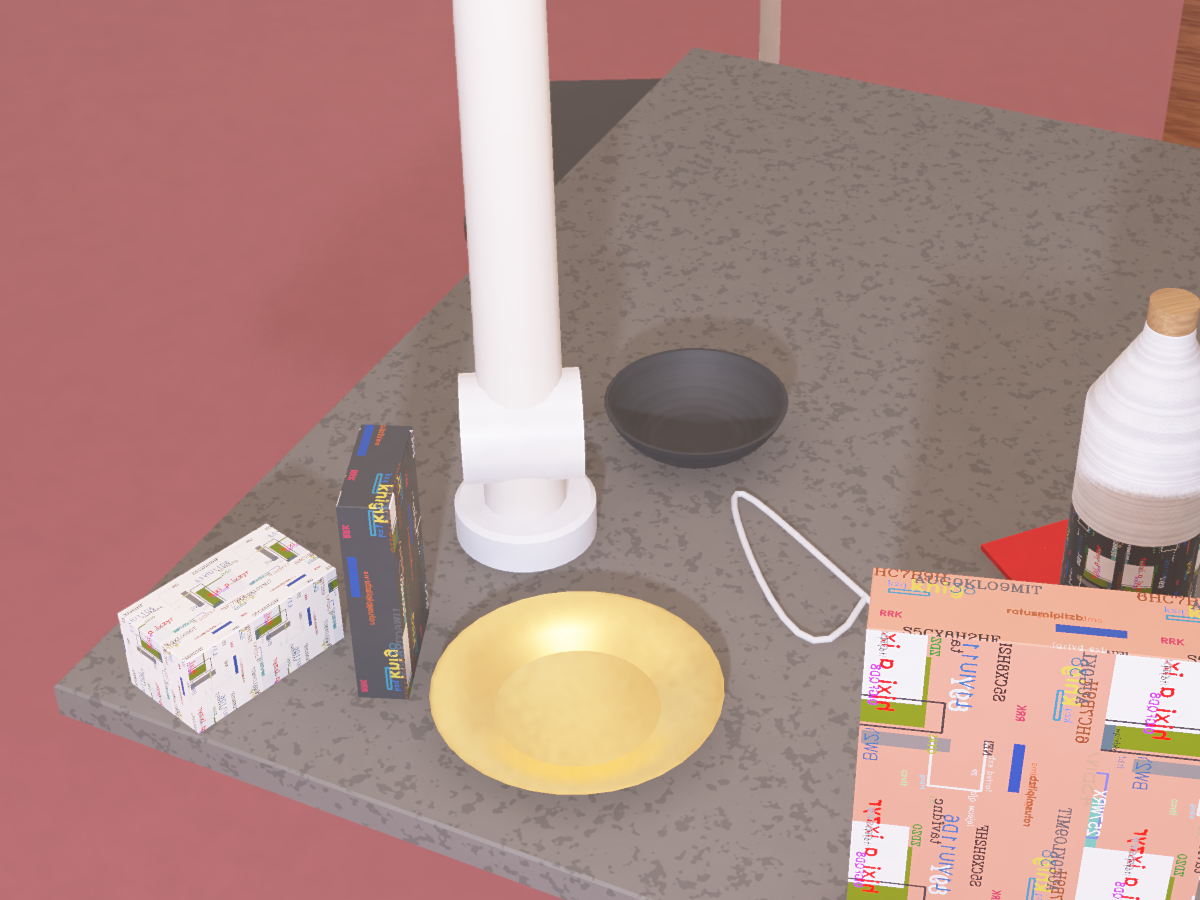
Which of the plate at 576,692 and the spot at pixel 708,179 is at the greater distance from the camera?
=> spot at pixel 708,179
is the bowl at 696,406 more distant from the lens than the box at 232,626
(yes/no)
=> Yes
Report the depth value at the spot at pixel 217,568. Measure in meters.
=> 1.49
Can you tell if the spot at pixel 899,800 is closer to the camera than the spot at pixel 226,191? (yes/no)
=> Yes
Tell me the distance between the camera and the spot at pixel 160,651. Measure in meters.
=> 1.43
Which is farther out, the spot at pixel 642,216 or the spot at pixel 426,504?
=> spot at pixel 642,216
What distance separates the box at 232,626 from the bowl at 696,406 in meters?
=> 0.47
